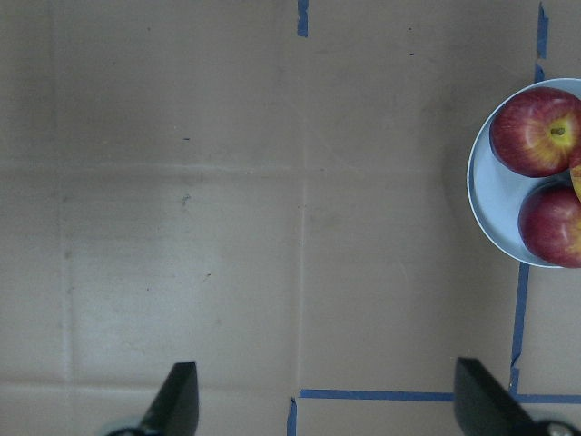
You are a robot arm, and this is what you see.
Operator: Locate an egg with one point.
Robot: This photo doesn't show any egg.
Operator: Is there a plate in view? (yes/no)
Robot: Yes
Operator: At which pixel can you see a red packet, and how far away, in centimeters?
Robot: I don't see any red packet in this image.
